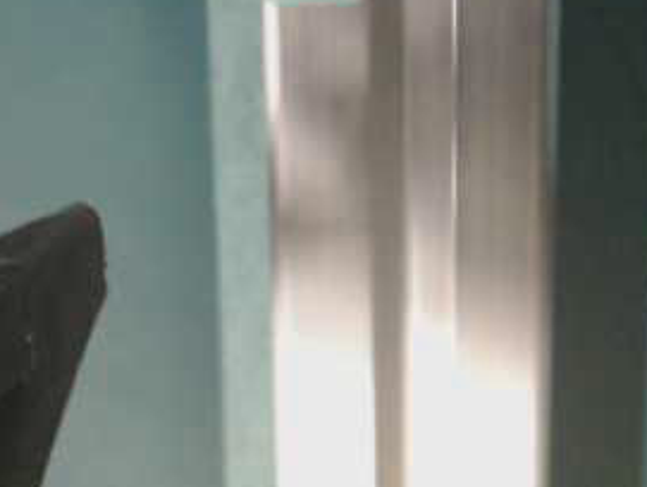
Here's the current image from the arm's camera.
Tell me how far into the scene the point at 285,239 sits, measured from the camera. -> 15.9 cm
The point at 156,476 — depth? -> 23.5 cm
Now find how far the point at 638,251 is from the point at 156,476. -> 7.9 cm
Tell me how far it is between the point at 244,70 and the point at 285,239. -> 5.7 cm
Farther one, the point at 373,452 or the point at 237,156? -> The point at 237,156
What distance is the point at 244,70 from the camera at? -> 21.1 cm
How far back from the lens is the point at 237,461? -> 23.5 cm
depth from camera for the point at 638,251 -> 21.9 cm
